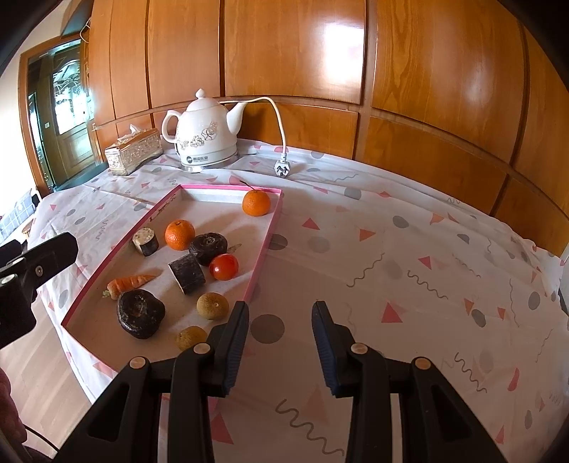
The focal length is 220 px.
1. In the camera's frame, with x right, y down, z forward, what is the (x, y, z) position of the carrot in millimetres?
(-179, 42, 191)
